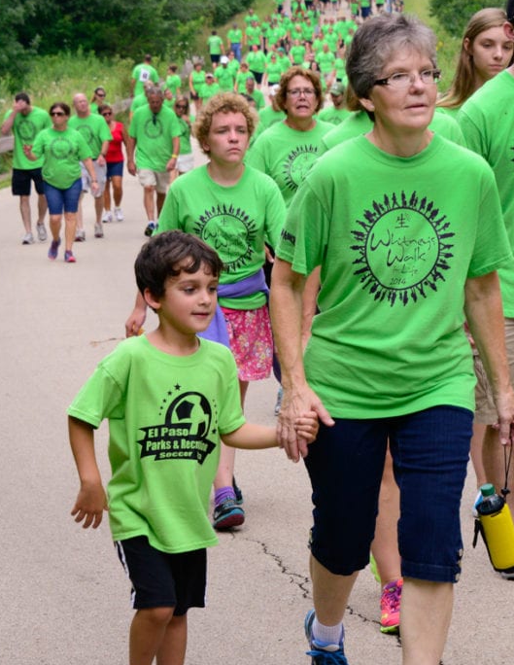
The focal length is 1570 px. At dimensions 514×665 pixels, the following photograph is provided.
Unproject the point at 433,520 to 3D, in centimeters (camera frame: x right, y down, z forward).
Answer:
(51, 54, 454)

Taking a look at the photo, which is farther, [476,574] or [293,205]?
[476,574]

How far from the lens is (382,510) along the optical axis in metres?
5.80

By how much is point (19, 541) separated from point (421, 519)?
3144 mm

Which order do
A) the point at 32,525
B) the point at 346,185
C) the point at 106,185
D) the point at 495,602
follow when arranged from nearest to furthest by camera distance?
the point at 346,185
the point at 495,602
the point at 32,525
the point at 106,185

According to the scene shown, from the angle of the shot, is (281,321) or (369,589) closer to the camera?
(281,321)

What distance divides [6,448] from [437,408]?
4.98m

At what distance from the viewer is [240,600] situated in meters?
6.27

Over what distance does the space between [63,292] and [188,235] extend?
1105 cm

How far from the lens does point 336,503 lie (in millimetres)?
4730

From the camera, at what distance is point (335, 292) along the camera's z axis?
4728mm

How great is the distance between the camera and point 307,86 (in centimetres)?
928

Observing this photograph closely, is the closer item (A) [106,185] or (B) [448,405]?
(B) [448,405]

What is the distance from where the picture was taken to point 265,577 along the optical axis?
21.6 ft

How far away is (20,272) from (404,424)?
1306 cm

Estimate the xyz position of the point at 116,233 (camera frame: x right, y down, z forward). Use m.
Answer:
(-1.89, -1.32, 21.12)

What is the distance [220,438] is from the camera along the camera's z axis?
479 centimetres

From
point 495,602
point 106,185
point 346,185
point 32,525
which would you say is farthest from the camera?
point 106,185

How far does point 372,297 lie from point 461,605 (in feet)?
6.14

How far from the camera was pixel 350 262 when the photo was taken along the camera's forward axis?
15.3 feet

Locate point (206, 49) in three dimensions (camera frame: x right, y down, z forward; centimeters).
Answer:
(-215, -1204, 6671)

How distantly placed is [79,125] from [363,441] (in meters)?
15.3

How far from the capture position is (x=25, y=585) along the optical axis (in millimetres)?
6526
